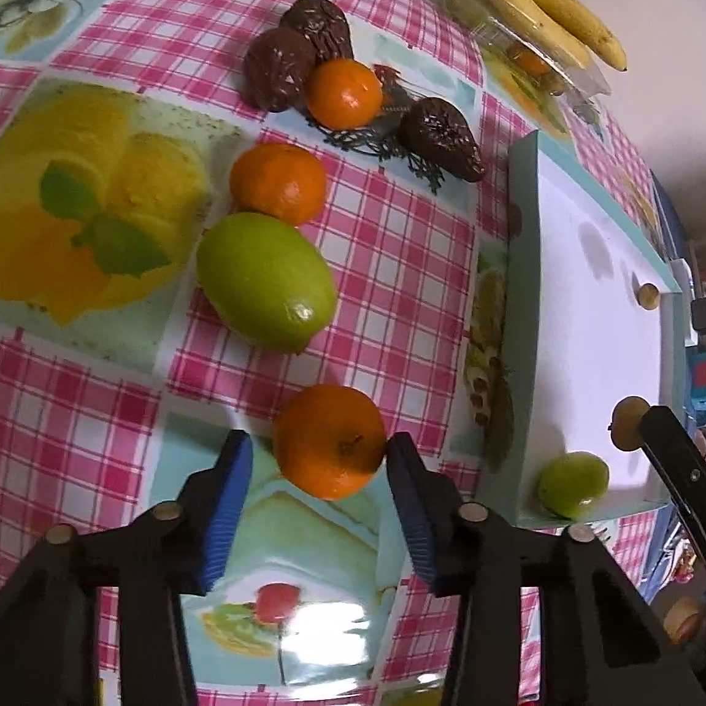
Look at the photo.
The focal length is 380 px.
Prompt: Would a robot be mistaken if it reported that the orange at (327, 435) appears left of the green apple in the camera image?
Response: no

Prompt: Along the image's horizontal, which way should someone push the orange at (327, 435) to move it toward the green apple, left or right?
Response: right

